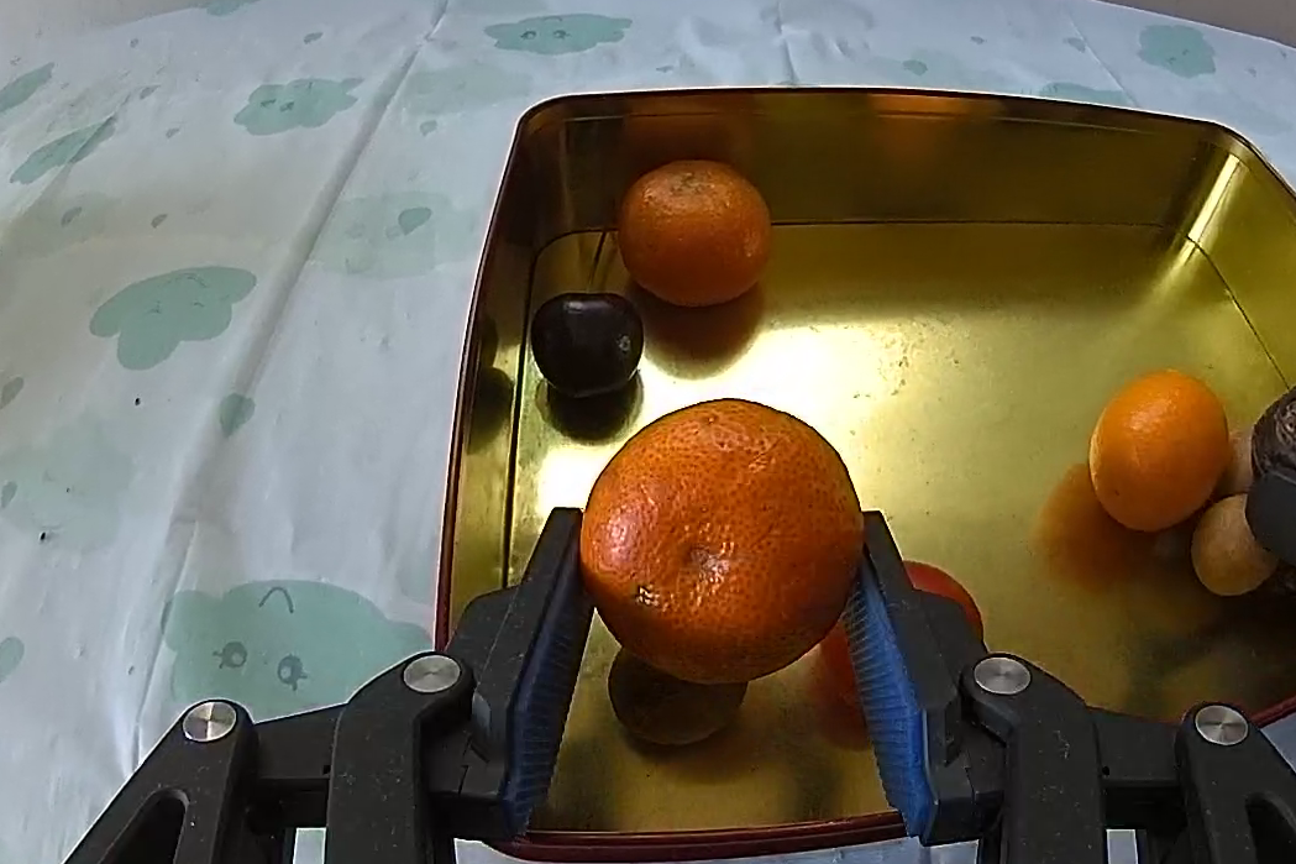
Say the gold tray seen at (980, 267) is blown leftward. Does it drift toward the edge or the middle of the image? -> the middle
Rotating the image by a half turn, which half holds the gold tray seen at (980, 267), left or right? -> left
